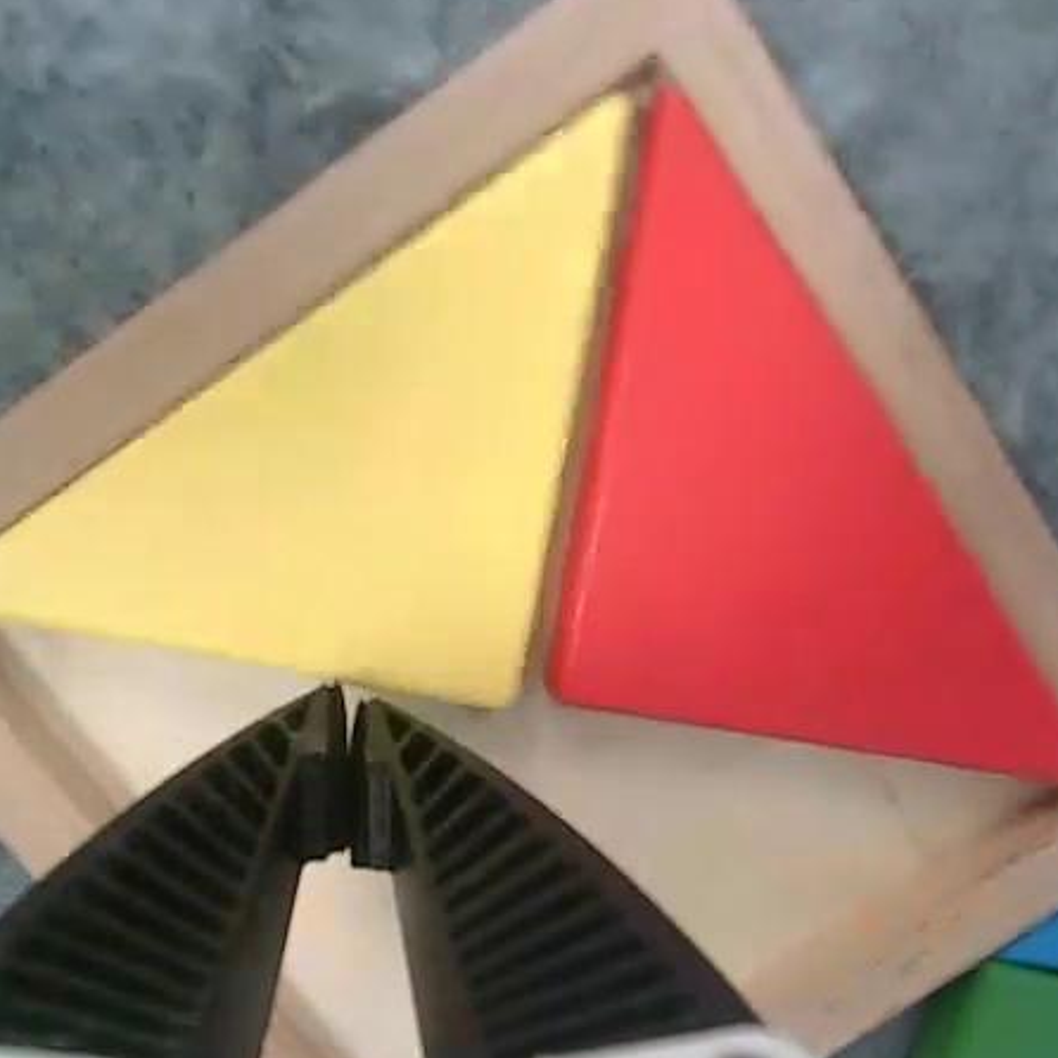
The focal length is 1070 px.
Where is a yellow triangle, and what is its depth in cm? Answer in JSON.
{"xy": [338, 508], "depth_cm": 12.9}
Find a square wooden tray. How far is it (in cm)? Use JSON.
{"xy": [221, 321], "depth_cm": 12.4}
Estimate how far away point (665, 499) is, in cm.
12.8
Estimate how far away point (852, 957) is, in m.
0.14
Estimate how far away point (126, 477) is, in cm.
12.8
